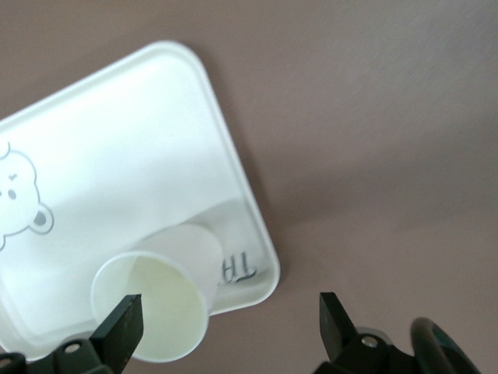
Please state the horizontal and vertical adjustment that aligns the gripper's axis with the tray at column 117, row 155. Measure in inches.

4.0 left; 3.0 up

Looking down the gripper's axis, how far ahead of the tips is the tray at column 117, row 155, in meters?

0.099

